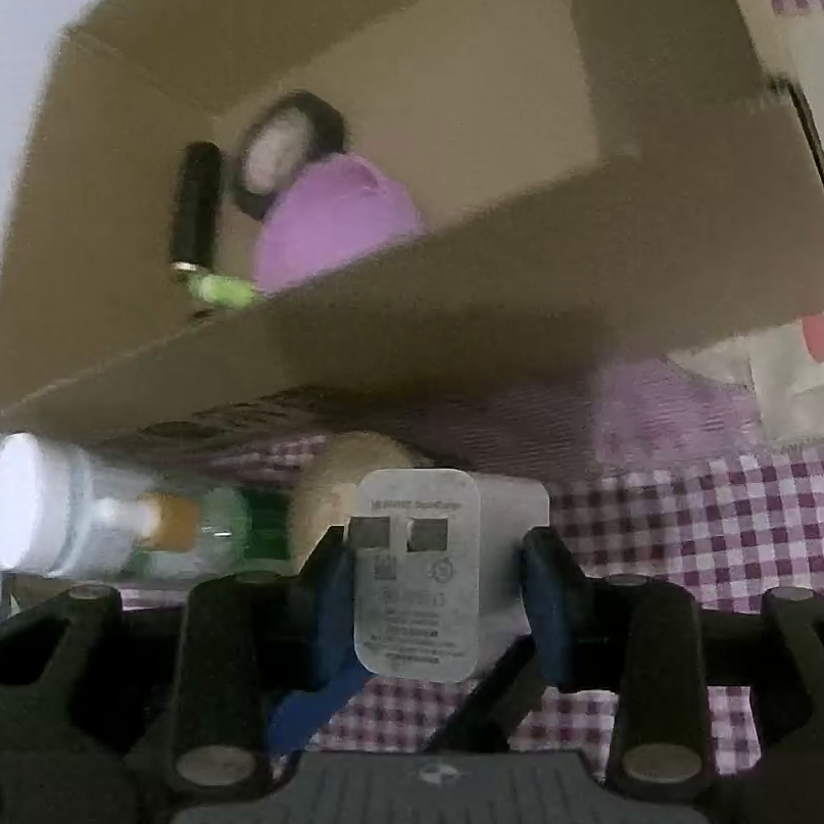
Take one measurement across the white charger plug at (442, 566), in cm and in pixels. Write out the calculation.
Actual size ≈ 3.7 cm
Endpoints: (427, 683), (456, 470)
Size in pixels = √((456 - 427)² + (683 - 470)²) = 215 px
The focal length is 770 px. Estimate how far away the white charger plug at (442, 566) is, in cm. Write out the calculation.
Depth = focal length · actual size / size in pixels = 770 · 3.7 / 215 = 13.3 cm
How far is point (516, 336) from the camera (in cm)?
20.9
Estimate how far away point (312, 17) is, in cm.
34.4
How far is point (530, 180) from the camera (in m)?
0.27
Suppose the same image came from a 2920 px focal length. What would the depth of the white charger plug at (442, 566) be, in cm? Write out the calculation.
Depth = focal length · actual size / size in pixels = 2920 · 3.7 / 215 = 50.3 cm
